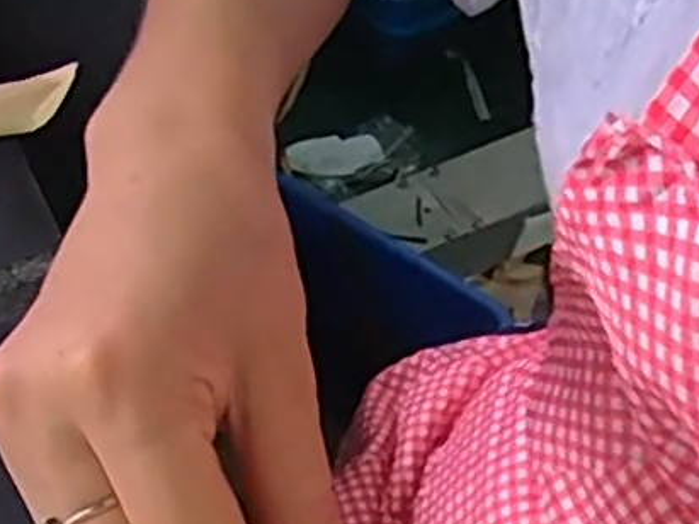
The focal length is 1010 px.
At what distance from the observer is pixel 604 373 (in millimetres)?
317

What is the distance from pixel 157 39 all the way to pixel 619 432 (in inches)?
6.93

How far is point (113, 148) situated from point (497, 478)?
20.1 centimetres

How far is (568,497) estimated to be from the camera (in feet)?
1.095

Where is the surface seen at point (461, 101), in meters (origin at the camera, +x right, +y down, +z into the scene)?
(0.173, -0.258, 1.699)

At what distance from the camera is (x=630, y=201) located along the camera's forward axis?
0.225 m

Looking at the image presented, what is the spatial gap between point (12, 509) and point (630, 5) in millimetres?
233

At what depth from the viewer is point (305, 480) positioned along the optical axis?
0.680 ft

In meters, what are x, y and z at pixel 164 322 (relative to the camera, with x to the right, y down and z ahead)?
(-0.035, 0.011, 0.185)

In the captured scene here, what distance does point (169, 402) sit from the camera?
18.1cm

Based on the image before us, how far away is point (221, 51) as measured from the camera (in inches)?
10.24

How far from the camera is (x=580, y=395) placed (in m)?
0.327

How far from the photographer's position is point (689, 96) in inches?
8.12

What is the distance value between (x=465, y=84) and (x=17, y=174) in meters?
1.368

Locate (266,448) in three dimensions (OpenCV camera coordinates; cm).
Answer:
(-1.7, 3.8, 20.6)

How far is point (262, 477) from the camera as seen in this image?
0.671 ft
